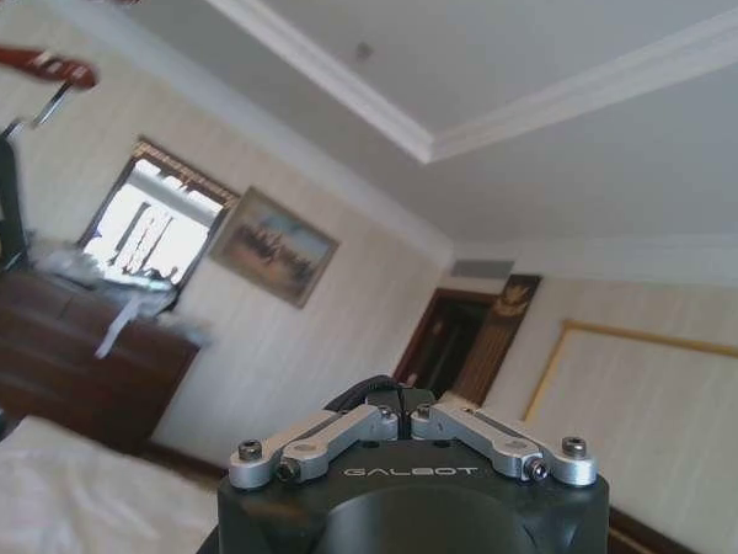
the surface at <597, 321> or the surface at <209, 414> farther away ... surface at <209, 414>
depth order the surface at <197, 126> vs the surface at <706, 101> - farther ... surface at <197, 126>
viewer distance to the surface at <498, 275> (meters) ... 3.58
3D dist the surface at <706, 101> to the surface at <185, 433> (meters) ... 3.54
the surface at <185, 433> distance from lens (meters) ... 3.48
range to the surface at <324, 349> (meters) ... 3.88
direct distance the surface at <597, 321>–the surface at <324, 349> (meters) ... 2.06
